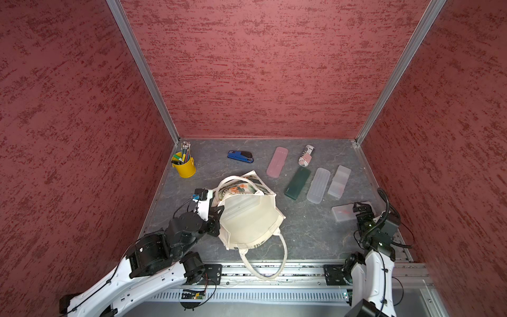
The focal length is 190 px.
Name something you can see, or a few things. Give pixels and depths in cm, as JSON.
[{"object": "green pencil case", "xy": [298, 182], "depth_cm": 103.3}, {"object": "yellow pen cup", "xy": [182, 160], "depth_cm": 98.8}]
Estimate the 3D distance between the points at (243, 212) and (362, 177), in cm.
68.5
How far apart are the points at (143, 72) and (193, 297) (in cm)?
99.2
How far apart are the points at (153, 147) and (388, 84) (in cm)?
124.3
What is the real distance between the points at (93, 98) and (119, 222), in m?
0.476
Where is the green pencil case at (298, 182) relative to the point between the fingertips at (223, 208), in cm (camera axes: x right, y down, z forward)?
33.7, -4.3, 36.6
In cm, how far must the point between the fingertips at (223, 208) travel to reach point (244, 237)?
19.2
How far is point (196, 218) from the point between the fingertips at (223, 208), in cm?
19.3
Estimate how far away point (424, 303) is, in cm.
71.2
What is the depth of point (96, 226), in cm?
66.2
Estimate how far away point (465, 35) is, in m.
0.626
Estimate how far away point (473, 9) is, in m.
0.606
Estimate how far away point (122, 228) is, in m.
0.789
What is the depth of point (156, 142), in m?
1.042
